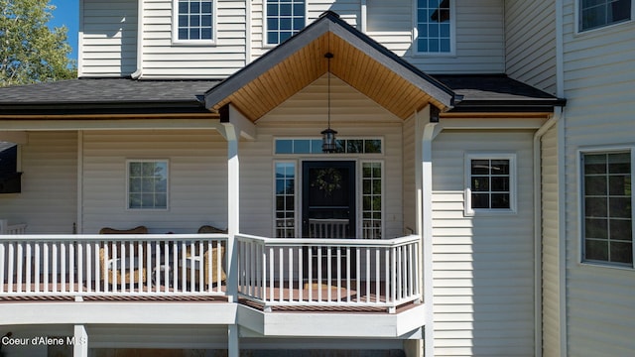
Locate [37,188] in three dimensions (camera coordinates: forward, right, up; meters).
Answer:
(7.18, -5.37, -0.20)

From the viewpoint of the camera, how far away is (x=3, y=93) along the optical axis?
5910mm

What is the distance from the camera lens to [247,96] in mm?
5164

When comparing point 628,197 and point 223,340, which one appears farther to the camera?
point 223,340

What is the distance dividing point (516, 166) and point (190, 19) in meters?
6.30

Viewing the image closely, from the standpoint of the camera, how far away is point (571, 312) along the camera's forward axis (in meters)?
5.02

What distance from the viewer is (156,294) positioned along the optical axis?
5.16 metres

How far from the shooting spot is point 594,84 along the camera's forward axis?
4895mm

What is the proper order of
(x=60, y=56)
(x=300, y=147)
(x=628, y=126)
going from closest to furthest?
1. (x=628, y=126)
2. (x=300, y=147)
3. (x=60, y=56)

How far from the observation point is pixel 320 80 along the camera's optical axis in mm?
6734

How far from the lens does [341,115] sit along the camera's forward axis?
21.9ft

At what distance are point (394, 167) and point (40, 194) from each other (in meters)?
6.72

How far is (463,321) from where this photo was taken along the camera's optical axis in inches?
218

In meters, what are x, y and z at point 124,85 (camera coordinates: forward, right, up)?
(6.56, -3.38, 1.62)

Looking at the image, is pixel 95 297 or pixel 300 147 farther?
pixel 300 147

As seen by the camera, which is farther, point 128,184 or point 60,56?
point 60,56

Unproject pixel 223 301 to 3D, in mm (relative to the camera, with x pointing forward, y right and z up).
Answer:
(5188, -1298, -1710)

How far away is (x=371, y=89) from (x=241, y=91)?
227 cm

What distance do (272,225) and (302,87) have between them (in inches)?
99.2

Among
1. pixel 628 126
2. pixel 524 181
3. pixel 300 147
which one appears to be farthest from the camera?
pixel 300 147

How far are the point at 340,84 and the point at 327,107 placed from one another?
0.47 meters

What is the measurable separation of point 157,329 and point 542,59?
25.1 feet

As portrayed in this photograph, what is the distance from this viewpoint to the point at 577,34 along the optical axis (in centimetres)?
506
